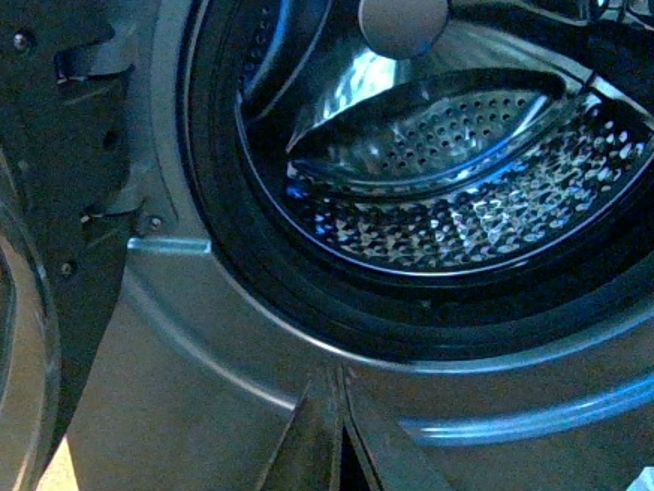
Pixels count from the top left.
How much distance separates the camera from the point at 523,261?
~52.0 centimeters

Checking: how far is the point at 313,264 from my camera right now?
~48.0 centimeters

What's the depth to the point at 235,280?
~42.9 centimeters

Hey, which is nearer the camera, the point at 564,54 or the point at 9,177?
the point at 9,177

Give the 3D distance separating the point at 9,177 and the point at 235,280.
~19.9 centimeters

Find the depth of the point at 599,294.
~45.5 centimeters

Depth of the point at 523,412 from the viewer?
~50.0 centimeters

